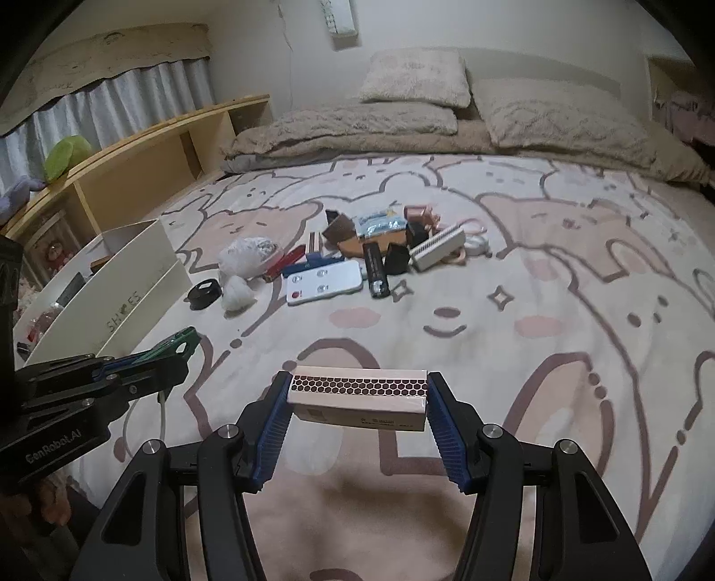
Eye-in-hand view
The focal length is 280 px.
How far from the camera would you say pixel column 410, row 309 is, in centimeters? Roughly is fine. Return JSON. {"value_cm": 25}
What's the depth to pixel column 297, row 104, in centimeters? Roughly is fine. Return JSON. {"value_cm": 106}
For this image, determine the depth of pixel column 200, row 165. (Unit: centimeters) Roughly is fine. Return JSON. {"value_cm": 102}
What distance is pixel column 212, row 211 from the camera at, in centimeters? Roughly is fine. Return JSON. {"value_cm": 62}
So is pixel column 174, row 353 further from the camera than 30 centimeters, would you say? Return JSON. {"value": false}
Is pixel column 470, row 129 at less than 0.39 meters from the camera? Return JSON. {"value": false}
